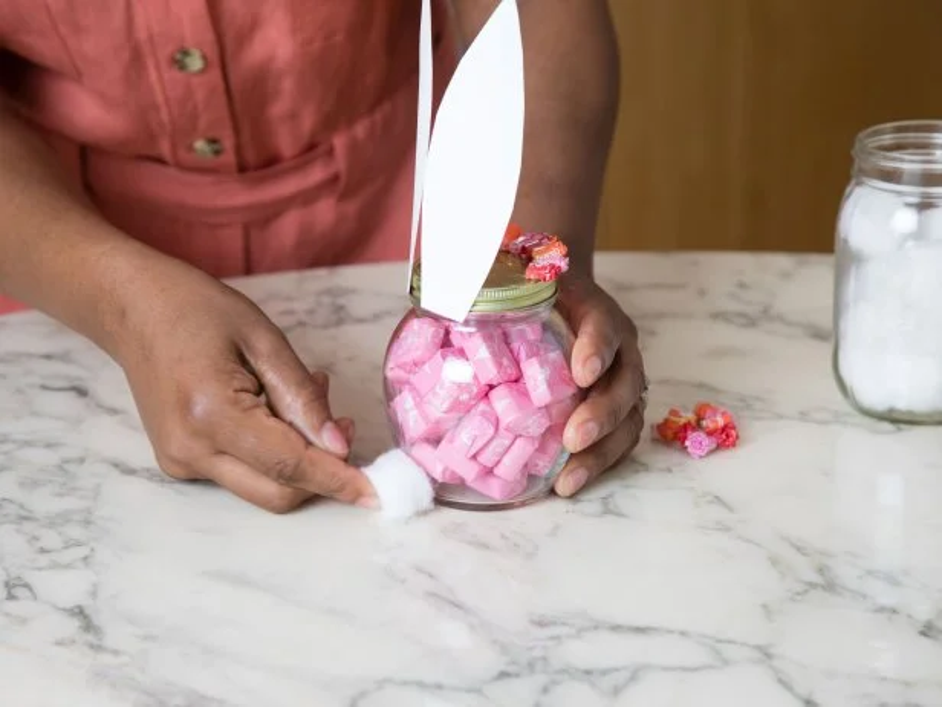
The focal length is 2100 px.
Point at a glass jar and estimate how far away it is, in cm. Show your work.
Position in the image: (485, 392)
Opposite edges: (473, 508), (500, 254)
Size in pixels = sqrt((500 - 473)^2 + (508 - 254)^2) = 255 px
Physical size: about 11.6 cm
Depth = focal length * physical size / size in pixels = 2100 * 11.6 / 255 = 95.5 cm
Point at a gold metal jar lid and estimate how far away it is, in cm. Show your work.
Position in the image: (500, 286)
Opposite edges: (412, 285), (555, 288)
Size in pixels = sqrt((555 - 412)^2 + (288 - 285)^2) = 143 px
Physical size: about 6.4 cm
Depth = focal length * physical size / size in pixels = 2100 * 6.4 / 143 = 94.0 cm
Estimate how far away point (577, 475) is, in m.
0.974
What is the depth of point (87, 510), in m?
0.980
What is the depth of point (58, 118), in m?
1.240
